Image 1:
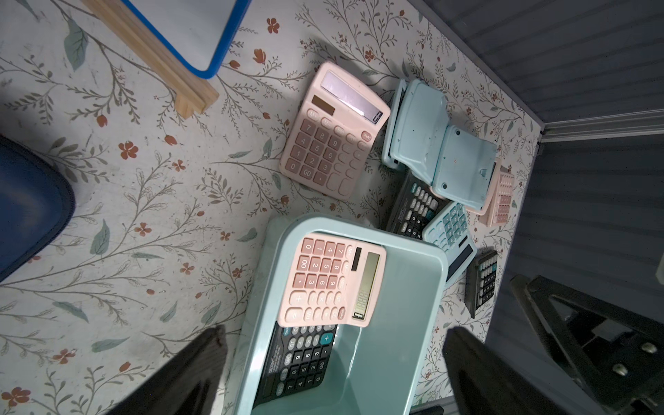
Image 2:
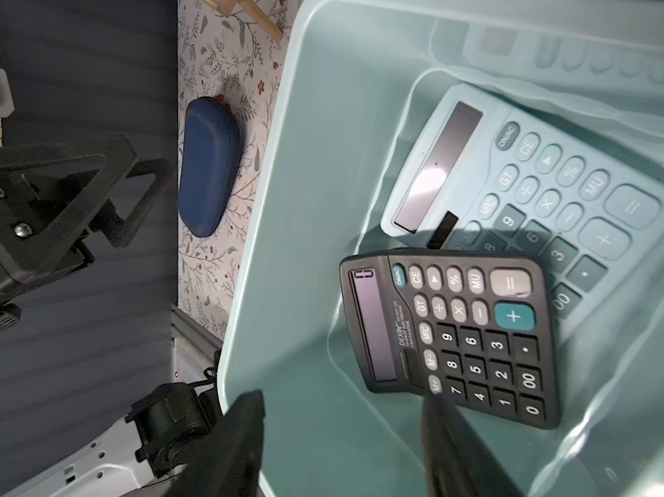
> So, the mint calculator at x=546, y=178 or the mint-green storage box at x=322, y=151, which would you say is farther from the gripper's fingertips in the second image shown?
The mint calculator.
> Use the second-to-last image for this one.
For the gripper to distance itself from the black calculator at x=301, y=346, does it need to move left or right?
Right.
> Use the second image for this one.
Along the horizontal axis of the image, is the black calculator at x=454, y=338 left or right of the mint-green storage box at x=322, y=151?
Right.
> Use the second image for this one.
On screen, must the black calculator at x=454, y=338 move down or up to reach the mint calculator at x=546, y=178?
Up.
